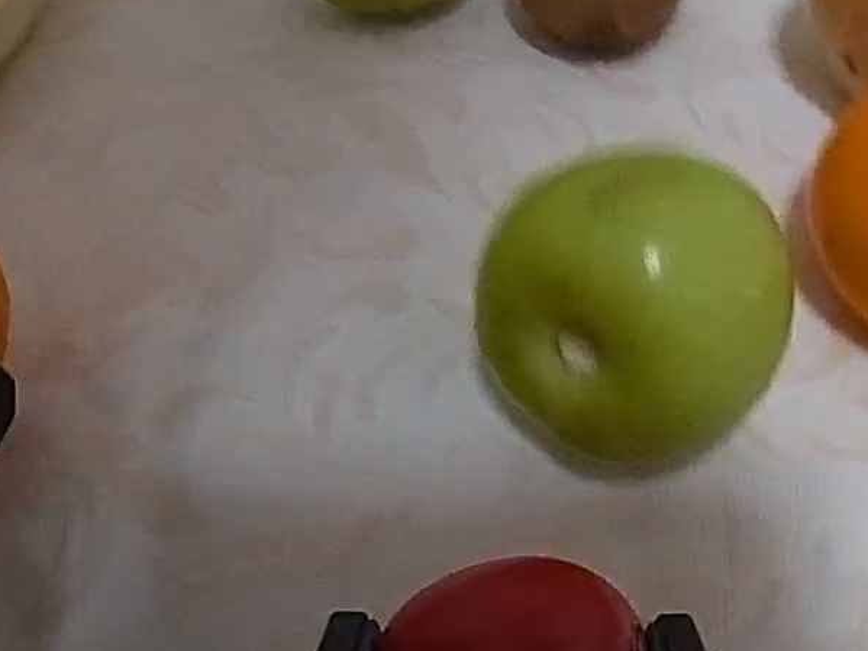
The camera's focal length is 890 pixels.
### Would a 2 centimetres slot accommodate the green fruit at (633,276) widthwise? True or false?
False

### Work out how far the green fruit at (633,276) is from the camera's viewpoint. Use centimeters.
12.6

